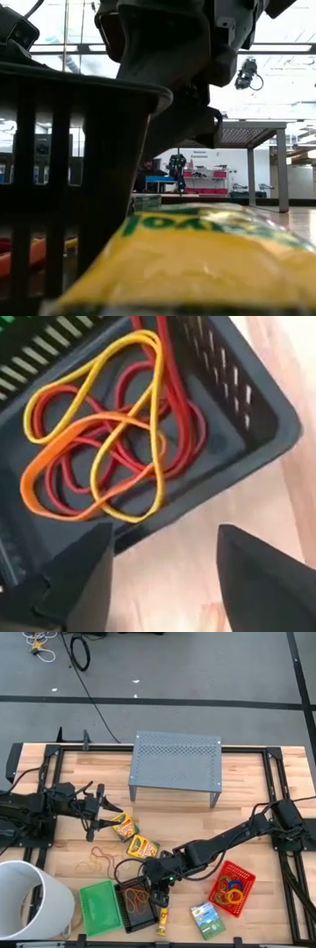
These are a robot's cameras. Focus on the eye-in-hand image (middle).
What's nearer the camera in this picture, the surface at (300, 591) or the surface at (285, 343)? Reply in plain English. the surface at (300, 591)
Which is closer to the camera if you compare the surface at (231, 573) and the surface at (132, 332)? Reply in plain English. Going with the surface at (231, 573).
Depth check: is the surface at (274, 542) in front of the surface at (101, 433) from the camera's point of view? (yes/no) yes
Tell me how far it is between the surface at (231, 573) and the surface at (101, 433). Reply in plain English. About 104 millimetres, straight-line.
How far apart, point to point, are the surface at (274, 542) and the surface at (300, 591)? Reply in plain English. I'd say 86 millimetres.
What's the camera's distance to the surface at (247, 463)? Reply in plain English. That's 109 millimetres.
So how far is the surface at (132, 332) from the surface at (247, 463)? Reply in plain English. 94 millimetres
